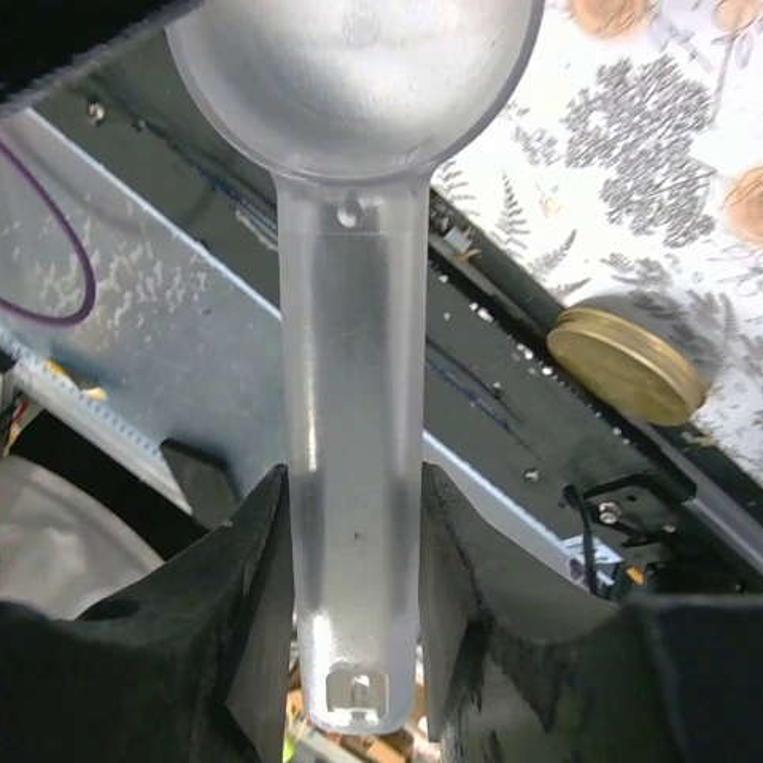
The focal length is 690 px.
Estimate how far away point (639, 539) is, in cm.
46.0
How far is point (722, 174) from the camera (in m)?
0.27
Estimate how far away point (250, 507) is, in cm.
11.1
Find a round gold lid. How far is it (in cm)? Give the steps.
Pixel: (628, 366)
Edge pixels: (557, 324), (696, 409)
Size in pixels = √((696 − 557)² + (409 − 324)²) = 163 px
Actual size ≈ 7.8 cm
Depth = focal length × actual size / size in pixels = 690 × 7.8 / 163 = 33.0 cm
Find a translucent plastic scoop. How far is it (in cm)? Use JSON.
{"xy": [347, 88], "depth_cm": 10.0}
